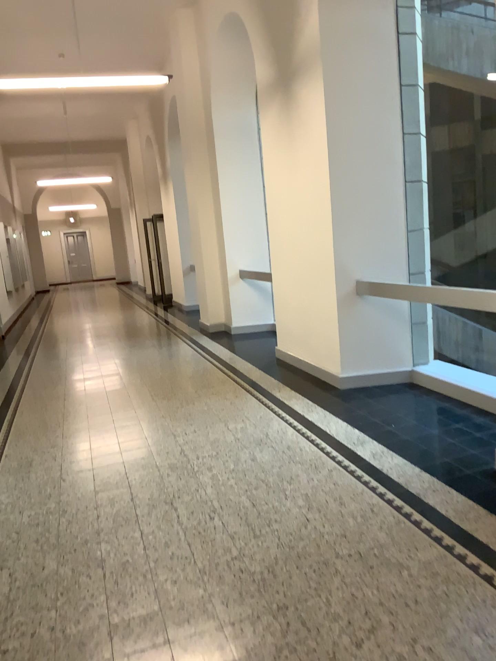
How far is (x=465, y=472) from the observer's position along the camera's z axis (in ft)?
10.1

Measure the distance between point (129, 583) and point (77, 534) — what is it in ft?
1.94

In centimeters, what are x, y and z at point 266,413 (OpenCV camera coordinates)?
(14, 69, 447)

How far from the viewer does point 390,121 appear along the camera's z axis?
455 cm

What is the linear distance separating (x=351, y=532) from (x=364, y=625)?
2.08ft

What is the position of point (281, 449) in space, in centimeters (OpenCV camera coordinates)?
(22, 81, 369)

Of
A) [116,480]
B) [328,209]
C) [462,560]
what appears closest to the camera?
[462,560]

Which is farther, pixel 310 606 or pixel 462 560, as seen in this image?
pixel 462 560

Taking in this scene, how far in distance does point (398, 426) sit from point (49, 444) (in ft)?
8.59

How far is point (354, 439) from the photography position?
12.3 ft

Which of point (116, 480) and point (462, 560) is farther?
point (116, 480)

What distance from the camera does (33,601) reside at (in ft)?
7.59

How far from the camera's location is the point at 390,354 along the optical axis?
16.1 feet

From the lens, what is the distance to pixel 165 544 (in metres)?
2.65

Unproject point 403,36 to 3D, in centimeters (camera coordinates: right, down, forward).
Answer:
(124, -235, 443)

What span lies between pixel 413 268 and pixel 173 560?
130 inches

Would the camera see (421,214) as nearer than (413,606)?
No

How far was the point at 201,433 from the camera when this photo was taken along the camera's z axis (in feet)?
13.5

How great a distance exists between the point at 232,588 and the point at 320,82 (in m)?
3.90

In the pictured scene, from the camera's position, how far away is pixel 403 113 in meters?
4.52

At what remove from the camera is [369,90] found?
4.52 meters

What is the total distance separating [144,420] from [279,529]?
210 cm

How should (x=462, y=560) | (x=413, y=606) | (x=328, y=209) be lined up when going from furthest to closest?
(x=328, y=209) > (x=462, y=560) > (x=413, y=606)
